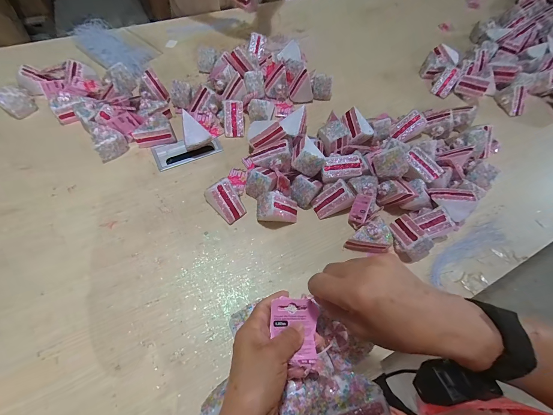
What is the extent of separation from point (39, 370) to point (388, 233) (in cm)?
67.4

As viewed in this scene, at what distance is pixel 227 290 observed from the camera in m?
0.511

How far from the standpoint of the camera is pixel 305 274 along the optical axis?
1.754 ft

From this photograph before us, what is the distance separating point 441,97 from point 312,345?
3.310 ft

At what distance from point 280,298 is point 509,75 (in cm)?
128.6

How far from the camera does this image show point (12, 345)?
0.439 m

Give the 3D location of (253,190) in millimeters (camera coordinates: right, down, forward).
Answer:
(-54, -39, 600)

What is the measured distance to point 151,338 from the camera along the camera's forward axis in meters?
0.461

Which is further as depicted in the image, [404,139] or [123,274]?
[404,139]

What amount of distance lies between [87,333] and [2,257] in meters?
0.249

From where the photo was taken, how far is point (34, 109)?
71.2 cm

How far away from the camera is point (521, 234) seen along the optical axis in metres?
0.735

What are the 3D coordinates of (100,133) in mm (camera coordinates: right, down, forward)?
(-415, -175, 610)

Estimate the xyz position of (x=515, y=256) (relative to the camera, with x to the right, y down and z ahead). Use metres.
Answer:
(0.579, 0.119, 0.628)

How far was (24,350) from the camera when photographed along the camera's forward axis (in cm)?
43.8

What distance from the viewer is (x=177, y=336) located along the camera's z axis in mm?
467

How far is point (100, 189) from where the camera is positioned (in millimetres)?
610

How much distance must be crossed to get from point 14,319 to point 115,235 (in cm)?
20.6

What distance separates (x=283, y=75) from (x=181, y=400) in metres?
0.778

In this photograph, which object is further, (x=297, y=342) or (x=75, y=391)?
(x=75, y=391)

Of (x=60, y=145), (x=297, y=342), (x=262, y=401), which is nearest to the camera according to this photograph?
(x=262, y=401)

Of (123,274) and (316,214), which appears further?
(316,214)

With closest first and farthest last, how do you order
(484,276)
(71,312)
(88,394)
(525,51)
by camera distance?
(88,394) → (71,312) → (484,276) → (525,51)
